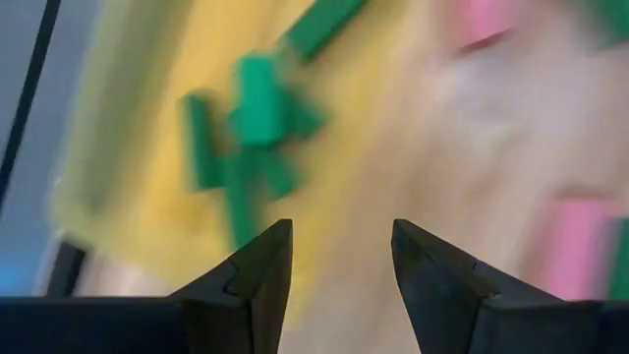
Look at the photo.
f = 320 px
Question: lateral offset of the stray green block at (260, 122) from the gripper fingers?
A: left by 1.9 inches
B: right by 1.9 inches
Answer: A

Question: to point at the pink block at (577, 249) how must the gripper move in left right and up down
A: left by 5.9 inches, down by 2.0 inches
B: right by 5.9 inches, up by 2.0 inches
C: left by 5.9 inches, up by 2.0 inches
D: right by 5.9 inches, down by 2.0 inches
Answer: D

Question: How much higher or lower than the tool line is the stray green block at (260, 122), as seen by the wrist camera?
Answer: Up by 0.7 inches.

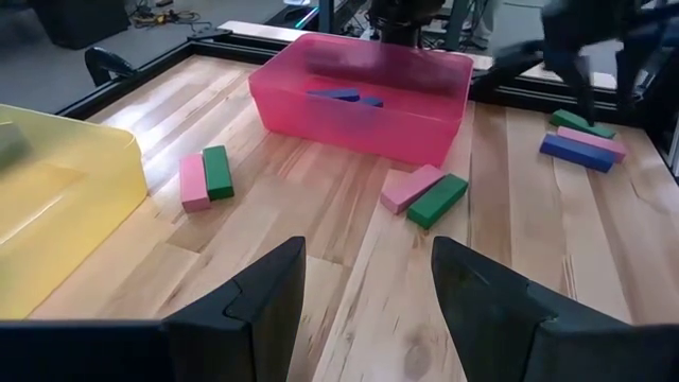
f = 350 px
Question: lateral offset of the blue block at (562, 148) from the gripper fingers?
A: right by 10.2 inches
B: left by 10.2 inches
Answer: A

